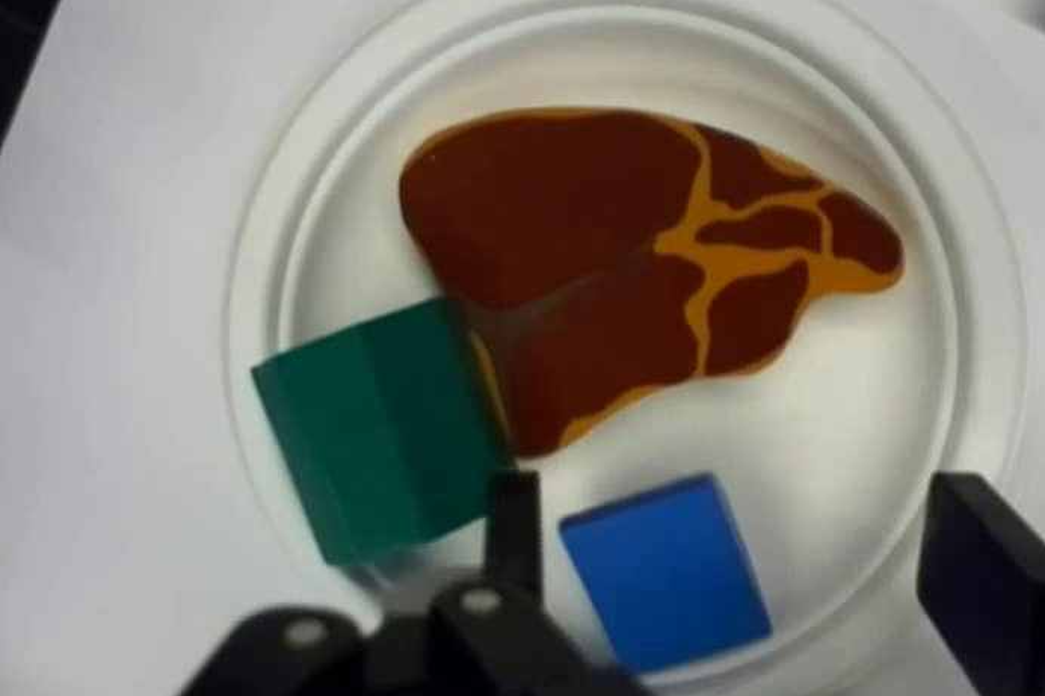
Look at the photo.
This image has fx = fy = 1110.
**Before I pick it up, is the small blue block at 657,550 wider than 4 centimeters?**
Nope.

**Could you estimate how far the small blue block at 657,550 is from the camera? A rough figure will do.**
17 centimeters.

